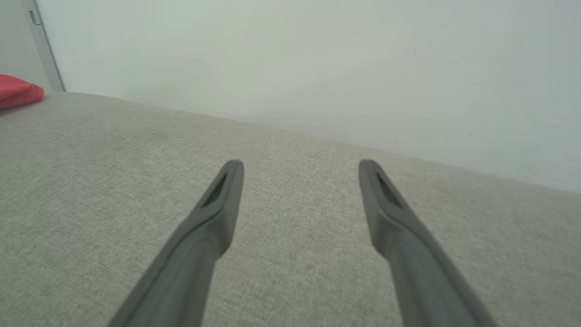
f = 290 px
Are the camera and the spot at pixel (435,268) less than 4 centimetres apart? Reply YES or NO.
NO
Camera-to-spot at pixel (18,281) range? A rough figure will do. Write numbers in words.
Sixteen centimetres
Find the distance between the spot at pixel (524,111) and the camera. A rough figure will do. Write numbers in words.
Thirty-nine centimetres
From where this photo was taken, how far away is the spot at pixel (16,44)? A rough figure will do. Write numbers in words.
Sixty-nine centimetres
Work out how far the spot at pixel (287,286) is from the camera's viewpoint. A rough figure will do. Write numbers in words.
Sixteen centimetres
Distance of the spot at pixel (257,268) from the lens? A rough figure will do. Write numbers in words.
Seventeen centimetres
